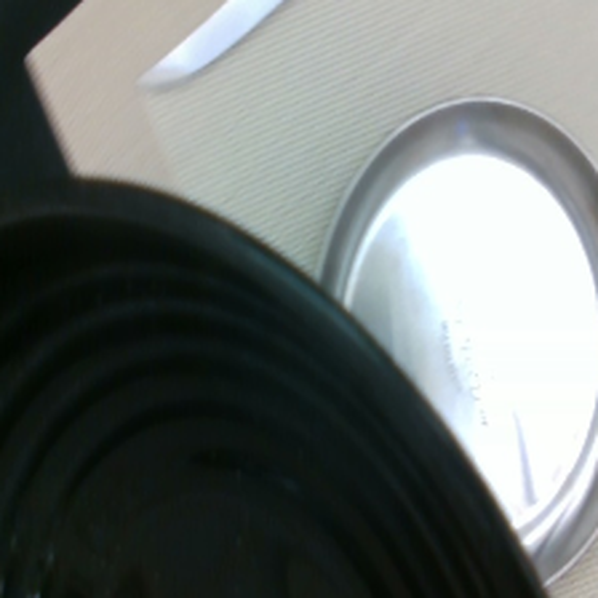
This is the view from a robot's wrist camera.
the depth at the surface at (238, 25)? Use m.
0.350
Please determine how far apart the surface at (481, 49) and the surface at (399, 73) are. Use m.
0.044
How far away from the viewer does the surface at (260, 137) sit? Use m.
0.353
